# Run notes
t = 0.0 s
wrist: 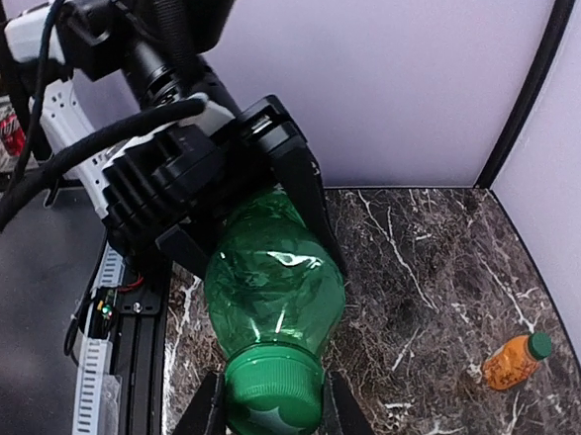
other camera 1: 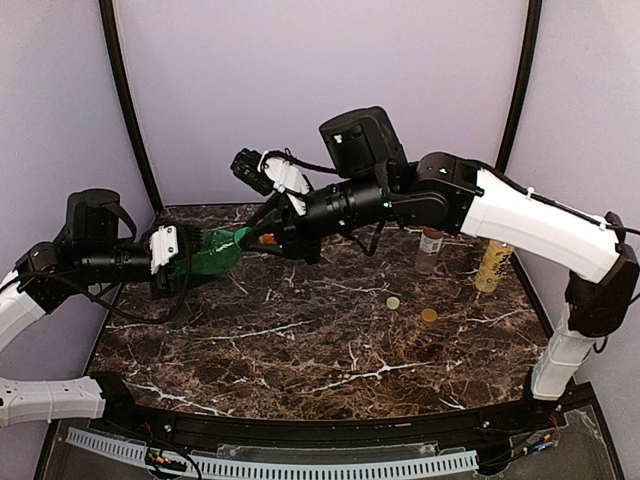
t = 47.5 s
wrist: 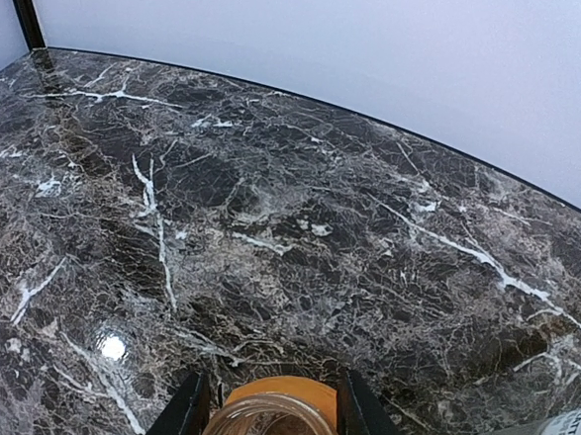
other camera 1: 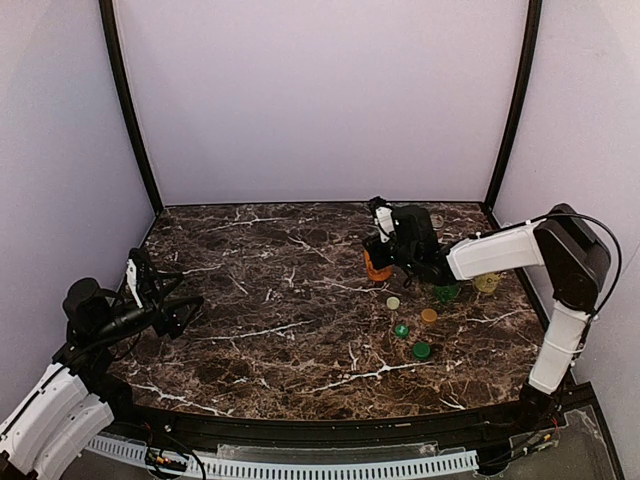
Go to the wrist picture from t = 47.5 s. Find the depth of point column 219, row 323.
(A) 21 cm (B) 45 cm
(A) 21 cm
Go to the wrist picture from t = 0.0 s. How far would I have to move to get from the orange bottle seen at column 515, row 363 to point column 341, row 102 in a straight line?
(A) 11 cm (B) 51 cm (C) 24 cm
(B) 51 cm
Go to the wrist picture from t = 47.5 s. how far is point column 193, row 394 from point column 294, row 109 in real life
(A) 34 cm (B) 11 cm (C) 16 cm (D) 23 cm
(A) 34 cm
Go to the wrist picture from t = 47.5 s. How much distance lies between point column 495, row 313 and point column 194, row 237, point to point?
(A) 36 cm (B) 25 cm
(B) 25 cm
